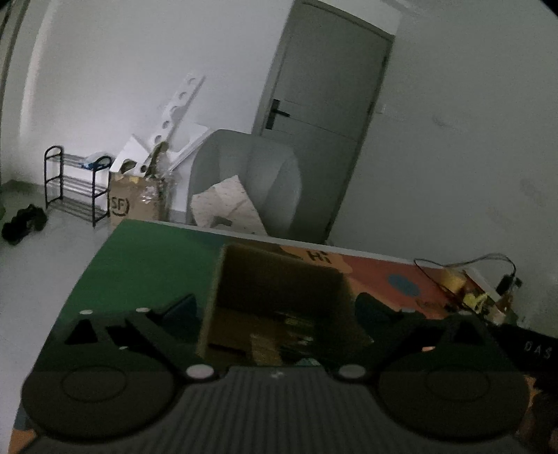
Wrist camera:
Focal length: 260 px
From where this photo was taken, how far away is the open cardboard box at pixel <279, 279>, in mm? 317 mm, roughly.
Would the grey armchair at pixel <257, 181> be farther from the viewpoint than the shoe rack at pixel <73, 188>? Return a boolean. False
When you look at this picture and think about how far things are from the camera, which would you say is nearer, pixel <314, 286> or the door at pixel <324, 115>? Pixel <314, 286> is closer.
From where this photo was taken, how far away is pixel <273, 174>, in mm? 1094 mm or so.
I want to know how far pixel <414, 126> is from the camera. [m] It's about 1.337 m away.
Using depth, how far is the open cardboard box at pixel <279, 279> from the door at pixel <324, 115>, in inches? approx 70.8 in
